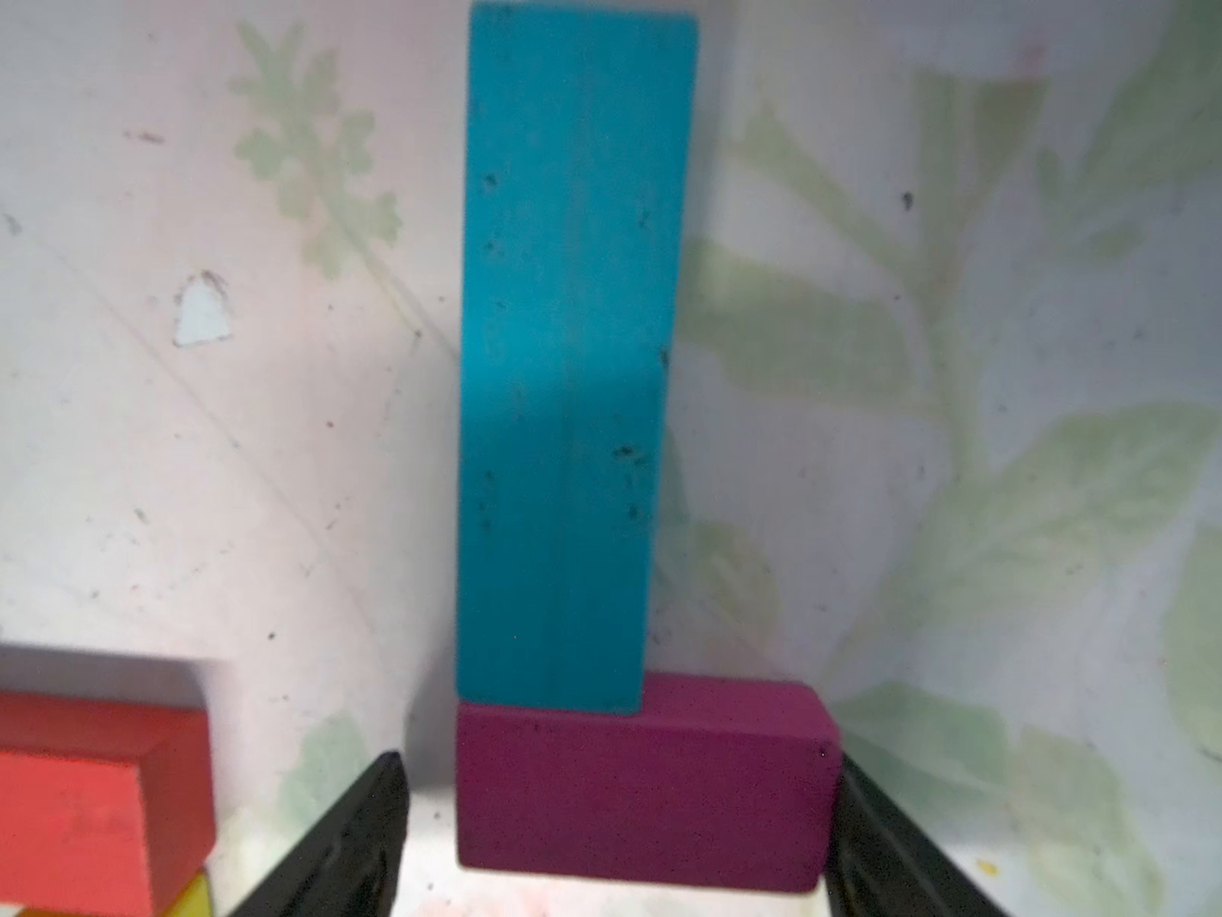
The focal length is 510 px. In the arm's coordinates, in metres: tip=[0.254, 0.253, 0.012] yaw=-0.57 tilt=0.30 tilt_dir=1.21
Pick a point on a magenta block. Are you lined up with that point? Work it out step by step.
Magenta block: at (685, 794)
Going straight down, the gripper lands at: (592, 764)
Error right in the picture ≈ 0.016 m
Error up in the picture ≈ 0.007 m, ignoring height (the point only appears below the landing spot because of the viewpoint)
Picture right, in the arm's axes = (cos(yaw), sin(yaw)) = (cos(-0.57), sin(-0.57)) = (0.842, -0.540)
Picture up, in the arm's axes = (-sin(yaw), cos(yaw)) = (0.540, 0.842)
Move = error right · picture right + error up · picture up = 0.016 · (0.842, -0.540) + 0.007 · (0.540, 0.842) = (0.017, -0.003) m
Target = tip + move = (0.254, 0.253) + (0.017, -0.003) = (0.271, 0.250) m
Distance to move = √(0.017² + (-0.003)²) = 0.017 m
Lined up (within 0.02 m)? 0.017 < 0.02, so yes
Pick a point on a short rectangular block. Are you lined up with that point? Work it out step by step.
Short rectangular block: at (33, 800)
Going straight down, the gripper lands at: (592, 764)
Error right in the picture ≈ -0.091 m
Error up in the picture ≈ 0.001 m
Picture right, in the arm's axes = (cos(yaw), sin(yaw)) = (cos(-0.57), sin(-0.57)) = (0.842, -0.540)
Picture up, in the arm's axes = (-sin(yaw), cos(yaw)) = (0.540, 0.842)
Move = error right · picture right + error up · picture up = -0.091 · (0.842, -0.540) + 0.001 · (0.540, 0.842) = (-0.076, 0.050) m
Target = tip + move = (0.254, 0.253) + (-0.076, 0.050) = (0.178, 0.303) m
Distance to move = √((-0.076)² + 0.050²) = 0.091 m
Lined up (within 0.02 m)? 0.091 ≥ 0.02, so no
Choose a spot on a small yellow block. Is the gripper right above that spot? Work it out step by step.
Small yellow block: at (196, 886)
Going straight down, the gripper lands at: (592, 764)
Error right in the picture ≈ -0.076 m
Error up in the picture ≈ -0.025 m
Picture right, in the arm's axes = (cos(yaw), sin(yaw)) = (cos(-0.57), sin(-0.57)) = (0.842, -0.540)
Picture up, in the arm's axes = (-sin(yaw), cos(yaw)) = (0.540, 0.842)
Move = error right · picture right + error up · picture up = -0.076 · (0.842, -0.540) + (-0.025) · (0.540, 0.842) = (-0.077, 0.020) m
Target = tip + move = (0.254, 0.253) + (-0.077, 0.020) = (0.177, 0.273) m
Distance to move = √((-0.077)² + 0.020²) = 0.080 m
Lined up (within 0.02 m)? 0.080 ≥ 0.02, so no
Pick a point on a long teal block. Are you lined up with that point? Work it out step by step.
Long teal block: at (578, 78)
Going straight down, the gripper lands at: (592, 764)
Error right in the picture ≈ -0.002 m
Error up in the picture ≈ 0.101 m
Picture right, in the arm's axes = (cos(yaw), sin(yaw)) = (cos(-0.57), sin(-0.57)) = (0.842, -0.540)
Picture up, in the arm's axes = (-sin(yaw), cos(yaw)) = (0.540, 0.842)
Move = error right · picture right + error up · picture up = -0.002 · (0.842, -0.540) + 0.101 · (0.540, 0.842) = (0.053, 0.086) m
Target = tip + move = (0.254, 0.253) + (0.053, 0.086) = (0.307, 0.339) m
Distance to move = √(0.053² + 0.086²) = 0.101 m
Lined up (within 0.02 m)? 0.101 ≥ 0.02, so no
